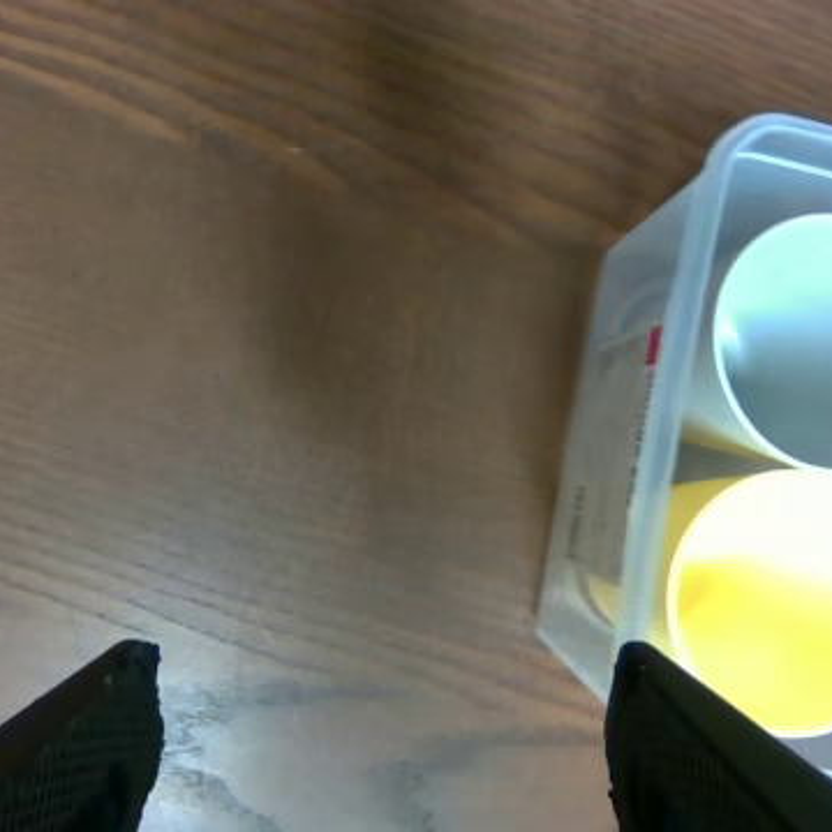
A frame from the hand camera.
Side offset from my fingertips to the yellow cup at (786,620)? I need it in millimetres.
135 mm right
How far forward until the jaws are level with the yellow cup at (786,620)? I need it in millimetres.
117 mm
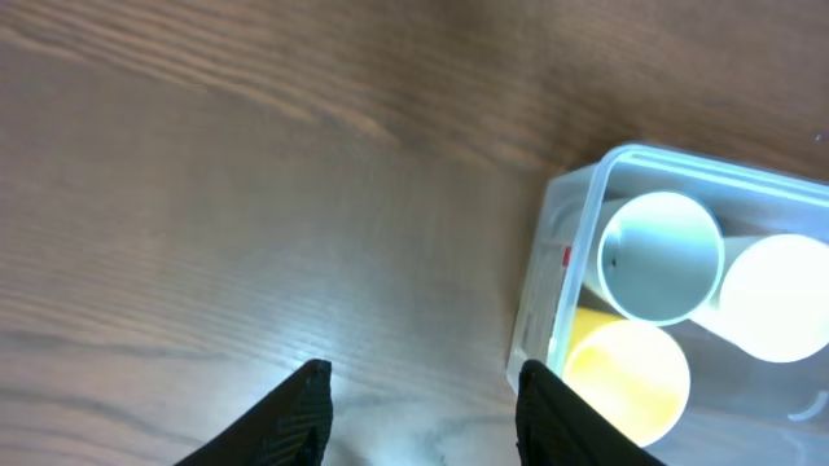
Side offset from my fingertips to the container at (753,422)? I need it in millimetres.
282 mm right
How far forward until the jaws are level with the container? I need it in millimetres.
174 mm
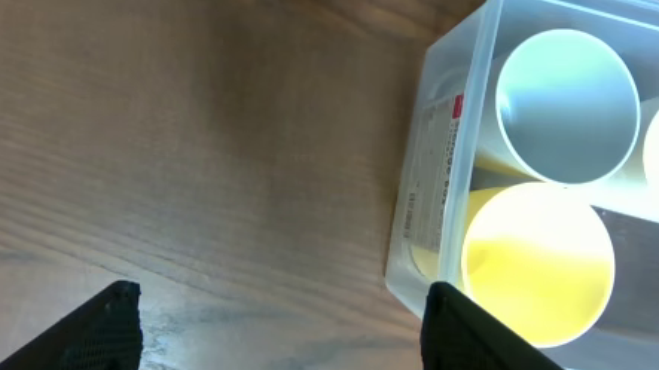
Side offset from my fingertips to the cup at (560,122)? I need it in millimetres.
154 mm right
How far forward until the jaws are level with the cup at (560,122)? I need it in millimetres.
165 mm
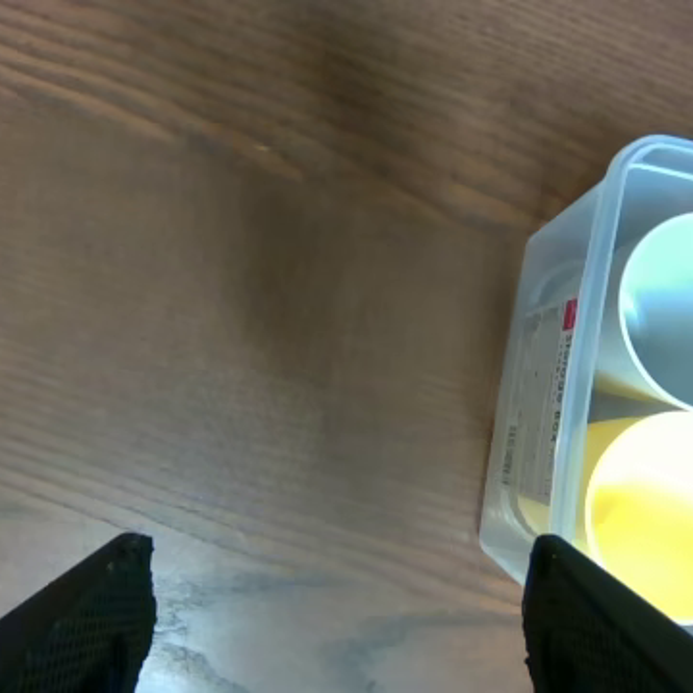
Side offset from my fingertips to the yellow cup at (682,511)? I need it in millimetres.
139 mm right
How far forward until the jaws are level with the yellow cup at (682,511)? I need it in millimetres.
120 mm
